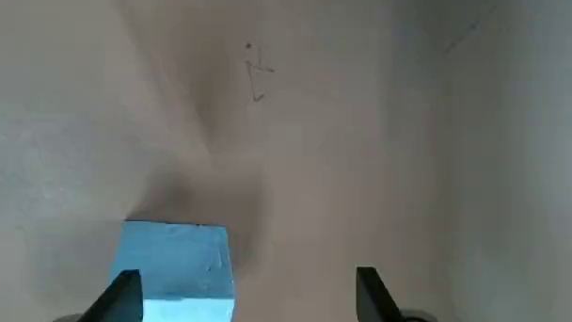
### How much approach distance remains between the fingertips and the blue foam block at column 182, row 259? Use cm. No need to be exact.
4 cm

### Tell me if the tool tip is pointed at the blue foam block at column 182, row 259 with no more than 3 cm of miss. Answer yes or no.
No

